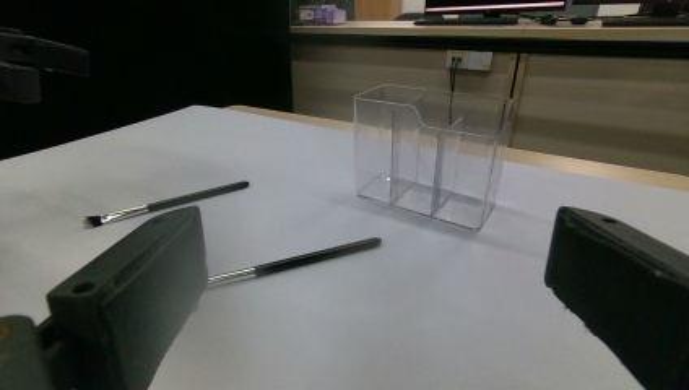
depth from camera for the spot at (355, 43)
About 1221 mm

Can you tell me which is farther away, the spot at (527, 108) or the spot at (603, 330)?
The spot at (527, 108)

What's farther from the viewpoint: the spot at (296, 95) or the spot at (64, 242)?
The spot at (296, 95)

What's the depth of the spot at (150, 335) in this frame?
About 65 mm

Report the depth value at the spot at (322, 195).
About 366 mm

